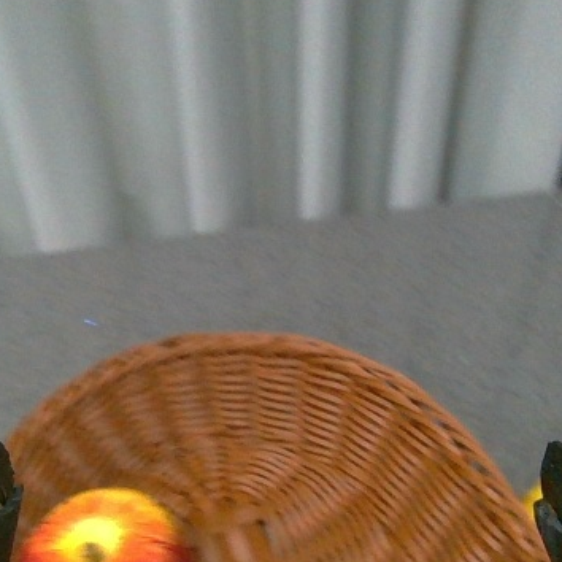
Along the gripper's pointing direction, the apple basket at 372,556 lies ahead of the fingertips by 0.130 metres.
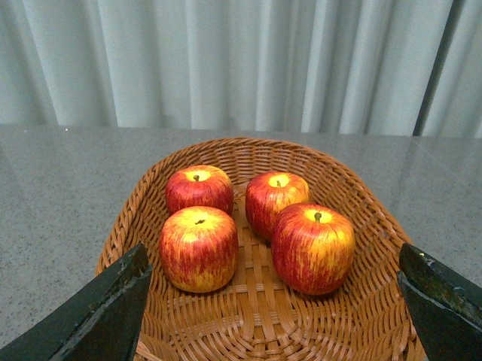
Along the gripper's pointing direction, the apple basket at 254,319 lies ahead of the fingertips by 0.075 metres.
